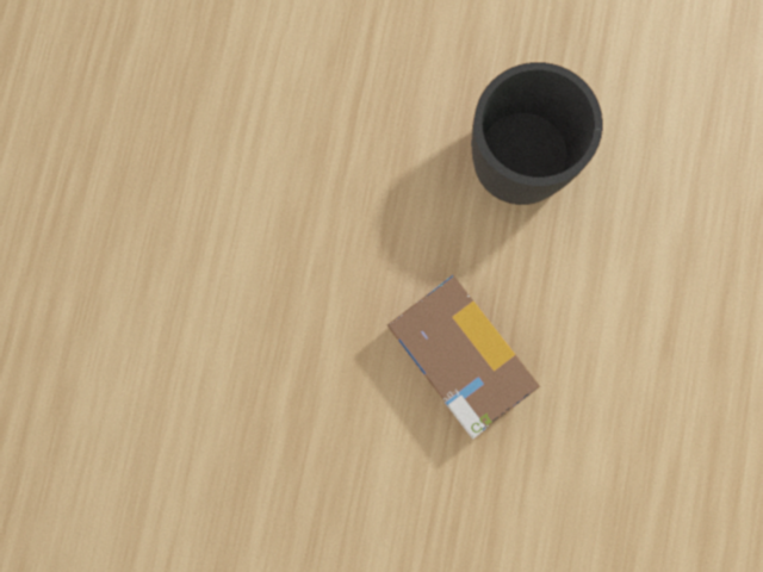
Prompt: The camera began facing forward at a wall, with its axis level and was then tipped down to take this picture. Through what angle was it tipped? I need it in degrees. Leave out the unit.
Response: 82

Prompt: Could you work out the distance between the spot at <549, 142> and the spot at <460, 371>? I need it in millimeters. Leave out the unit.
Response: 121

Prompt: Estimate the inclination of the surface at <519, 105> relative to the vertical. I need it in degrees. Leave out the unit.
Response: 6

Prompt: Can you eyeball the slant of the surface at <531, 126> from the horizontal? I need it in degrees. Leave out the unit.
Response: 0

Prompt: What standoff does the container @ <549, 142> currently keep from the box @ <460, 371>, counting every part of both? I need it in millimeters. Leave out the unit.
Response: 44

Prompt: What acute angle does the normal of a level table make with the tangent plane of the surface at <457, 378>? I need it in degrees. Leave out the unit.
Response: 90

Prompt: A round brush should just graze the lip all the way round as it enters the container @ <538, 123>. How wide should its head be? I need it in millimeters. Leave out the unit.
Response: 48

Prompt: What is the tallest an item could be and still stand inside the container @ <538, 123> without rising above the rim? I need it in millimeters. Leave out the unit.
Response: 45

